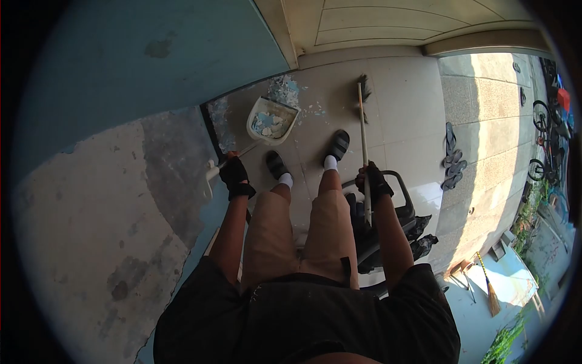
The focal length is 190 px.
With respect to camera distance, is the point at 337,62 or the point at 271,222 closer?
the point at 271,222

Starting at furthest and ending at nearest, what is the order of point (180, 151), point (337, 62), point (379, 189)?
point (337, 62) > point (180, 151) > point (379, 189)

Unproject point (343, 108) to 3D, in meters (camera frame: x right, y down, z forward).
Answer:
(0.299, -0.455, 1.093)

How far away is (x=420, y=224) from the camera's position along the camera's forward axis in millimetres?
776

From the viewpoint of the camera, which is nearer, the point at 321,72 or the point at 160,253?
the point at 160,253

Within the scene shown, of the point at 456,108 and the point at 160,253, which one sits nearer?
the point at 160,253

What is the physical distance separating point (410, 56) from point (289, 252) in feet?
4.459

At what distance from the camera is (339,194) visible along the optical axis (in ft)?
2.472

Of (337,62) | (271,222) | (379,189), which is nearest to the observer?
(379,189)

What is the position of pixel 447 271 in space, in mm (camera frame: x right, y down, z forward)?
(2314, 1389, 1872)

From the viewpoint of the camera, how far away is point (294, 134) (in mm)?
1161

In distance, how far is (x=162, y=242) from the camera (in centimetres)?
56.0

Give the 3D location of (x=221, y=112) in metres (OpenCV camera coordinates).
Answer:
(-0.501, -0.454, 1.122)

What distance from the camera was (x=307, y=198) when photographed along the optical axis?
136.1cm

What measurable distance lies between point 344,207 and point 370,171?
186mm

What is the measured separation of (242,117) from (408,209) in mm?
1132

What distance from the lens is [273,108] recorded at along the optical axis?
1.025 meters

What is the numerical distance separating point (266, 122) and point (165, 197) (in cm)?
68.4

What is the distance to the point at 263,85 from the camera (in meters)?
1.048

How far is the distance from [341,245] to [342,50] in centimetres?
103.2

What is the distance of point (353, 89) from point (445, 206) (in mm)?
1392

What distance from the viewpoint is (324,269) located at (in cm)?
47.4

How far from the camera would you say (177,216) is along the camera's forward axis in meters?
0.697
